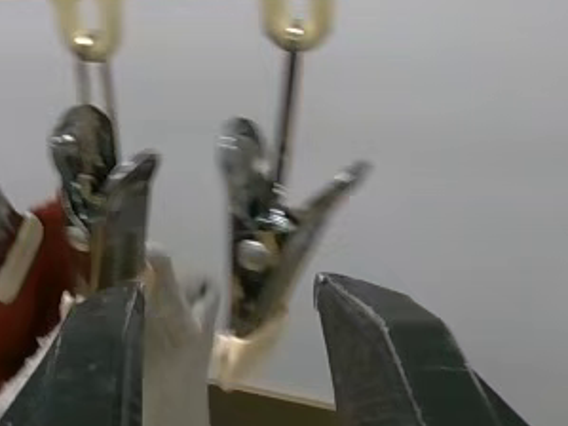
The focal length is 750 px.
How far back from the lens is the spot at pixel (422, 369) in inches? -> 3.1 inches.
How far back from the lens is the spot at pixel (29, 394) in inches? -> 2.8 inches.
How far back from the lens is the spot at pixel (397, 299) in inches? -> 3.6 inches.
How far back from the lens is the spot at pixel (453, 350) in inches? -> 3.2 inches.
